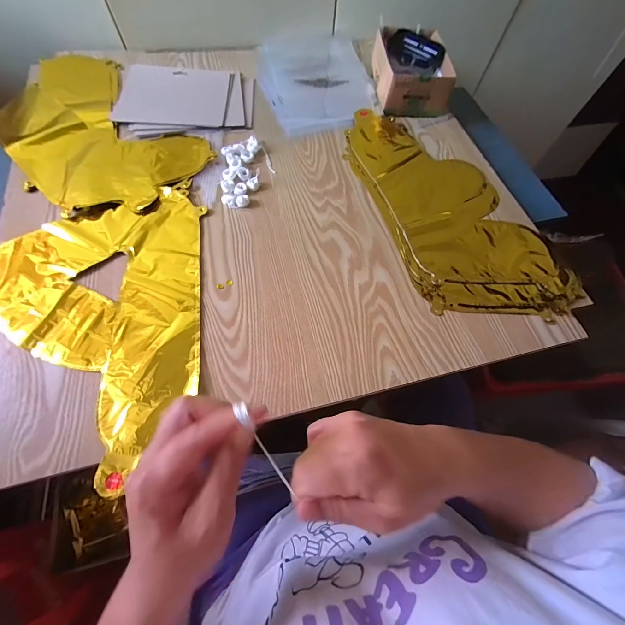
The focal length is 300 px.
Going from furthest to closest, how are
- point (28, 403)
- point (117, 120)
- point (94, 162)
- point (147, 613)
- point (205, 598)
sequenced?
point (117, 120), point (94, 162), point (205, 598), point (28, 403), point (147, 613)

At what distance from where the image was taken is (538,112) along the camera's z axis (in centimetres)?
123.4

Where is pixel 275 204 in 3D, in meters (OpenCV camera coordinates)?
(-0.059, -0.174, 0.478)

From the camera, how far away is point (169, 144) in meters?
0.527

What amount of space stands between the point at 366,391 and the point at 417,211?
30.8cm

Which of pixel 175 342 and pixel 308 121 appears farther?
pixel 308 121

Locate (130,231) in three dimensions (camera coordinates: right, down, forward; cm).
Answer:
(-26.9, -12.0, 43.8)

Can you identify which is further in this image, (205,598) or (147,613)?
(205,598)

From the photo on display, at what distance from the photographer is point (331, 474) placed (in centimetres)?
18.0

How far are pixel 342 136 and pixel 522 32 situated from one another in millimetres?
870

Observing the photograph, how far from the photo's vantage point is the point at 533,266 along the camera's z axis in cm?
44.7

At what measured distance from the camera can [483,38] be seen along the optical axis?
838 mm

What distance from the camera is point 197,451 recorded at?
0.175 metres

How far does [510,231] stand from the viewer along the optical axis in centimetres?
46.1

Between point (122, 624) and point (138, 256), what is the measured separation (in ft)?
1.255

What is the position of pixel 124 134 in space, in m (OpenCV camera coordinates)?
(-0.337, -0.319, 0.530)

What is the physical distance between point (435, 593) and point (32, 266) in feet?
1.851

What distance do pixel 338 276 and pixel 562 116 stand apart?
4.787 ft

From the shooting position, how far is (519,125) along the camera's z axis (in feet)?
4.303

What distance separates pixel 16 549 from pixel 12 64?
107.7 cm

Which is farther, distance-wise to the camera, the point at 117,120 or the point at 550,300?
the point at 117,120

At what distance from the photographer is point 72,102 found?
0.551 m

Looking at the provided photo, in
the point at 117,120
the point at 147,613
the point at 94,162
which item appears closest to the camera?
the point at 147,613
